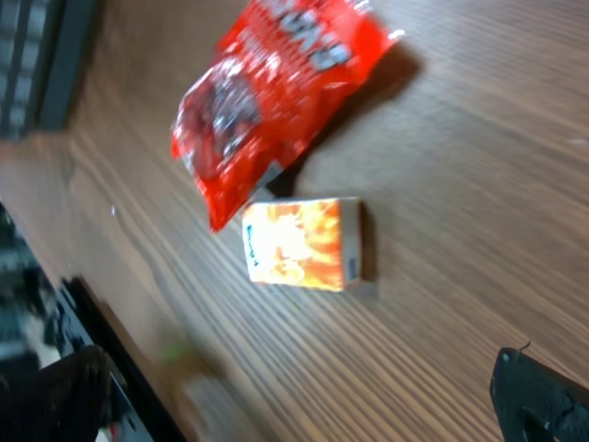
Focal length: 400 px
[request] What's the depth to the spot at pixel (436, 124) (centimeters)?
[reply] 21.0
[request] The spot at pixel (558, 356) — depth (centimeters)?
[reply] 18.0
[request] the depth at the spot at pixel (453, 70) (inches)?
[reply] 8.0
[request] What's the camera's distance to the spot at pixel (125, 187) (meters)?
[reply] 0.405
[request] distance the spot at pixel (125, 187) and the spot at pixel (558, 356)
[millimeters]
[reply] 382
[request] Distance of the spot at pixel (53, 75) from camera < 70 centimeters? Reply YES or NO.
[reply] YES
